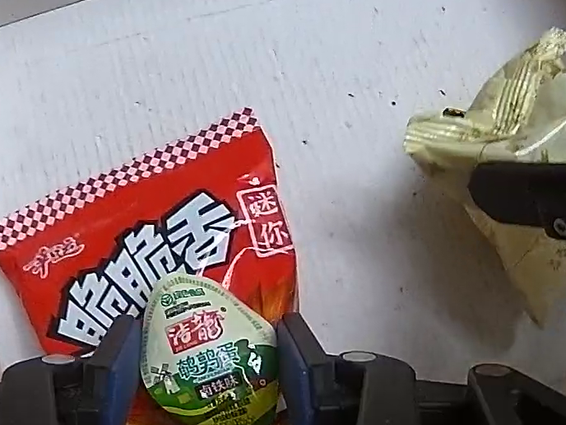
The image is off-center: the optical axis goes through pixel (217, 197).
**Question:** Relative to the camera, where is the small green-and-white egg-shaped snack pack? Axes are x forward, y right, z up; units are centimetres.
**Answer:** 13.9, 0.1, -4.6

